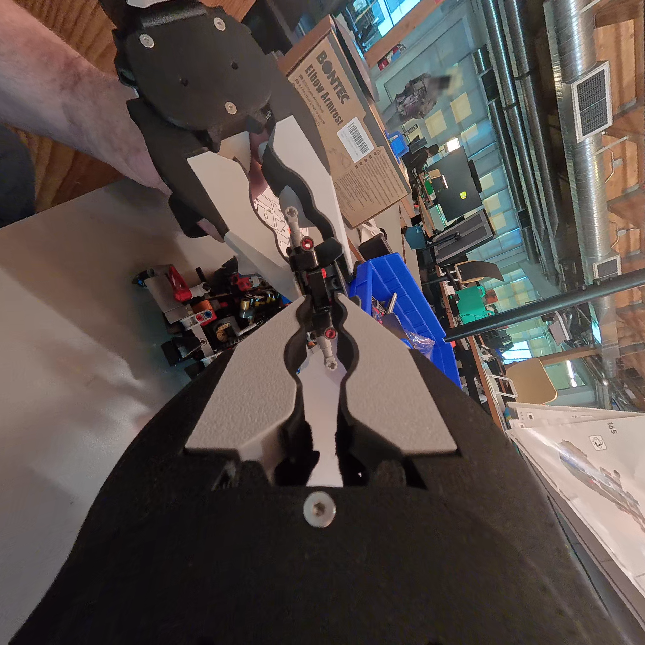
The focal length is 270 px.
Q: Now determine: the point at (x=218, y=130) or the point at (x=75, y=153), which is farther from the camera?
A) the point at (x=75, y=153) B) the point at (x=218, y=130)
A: A)
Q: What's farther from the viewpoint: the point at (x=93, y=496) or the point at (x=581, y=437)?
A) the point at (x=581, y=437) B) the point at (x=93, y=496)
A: A)
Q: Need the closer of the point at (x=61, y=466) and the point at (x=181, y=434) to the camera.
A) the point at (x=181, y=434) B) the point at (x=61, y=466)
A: A)
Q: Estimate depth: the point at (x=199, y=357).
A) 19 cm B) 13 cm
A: A)
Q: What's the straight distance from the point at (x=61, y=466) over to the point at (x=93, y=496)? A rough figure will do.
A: 2 cm.
